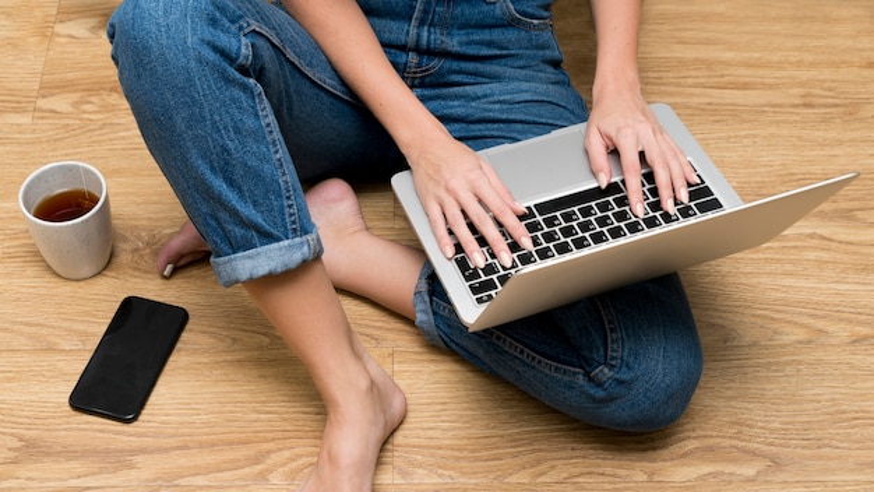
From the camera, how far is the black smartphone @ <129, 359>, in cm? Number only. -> 138.5
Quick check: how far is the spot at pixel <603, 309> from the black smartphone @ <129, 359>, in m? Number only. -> 0.446
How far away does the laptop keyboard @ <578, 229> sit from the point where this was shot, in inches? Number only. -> 49.7
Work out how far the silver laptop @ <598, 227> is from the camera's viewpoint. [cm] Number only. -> 126.3
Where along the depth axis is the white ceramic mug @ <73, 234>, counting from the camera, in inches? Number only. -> 54.1
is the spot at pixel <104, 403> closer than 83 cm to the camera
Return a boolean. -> False
